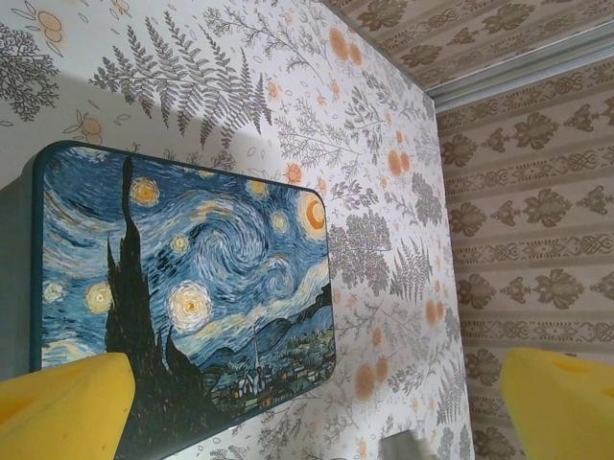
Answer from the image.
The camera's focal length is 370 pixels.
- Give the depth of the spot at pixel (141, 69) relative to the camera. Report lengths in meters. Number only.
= 0.249
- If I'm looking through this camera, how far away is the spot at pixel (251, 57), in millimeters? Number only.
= 337
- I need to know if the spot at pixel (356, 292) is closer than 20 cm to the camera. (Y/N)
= N
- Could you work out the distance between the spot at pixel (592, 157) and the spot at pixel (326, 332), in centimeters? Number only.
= 61.8
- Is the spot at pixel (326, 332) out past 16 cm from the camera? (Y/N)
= Y
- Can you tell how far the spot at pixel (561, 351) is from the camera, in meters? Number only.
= 0.624
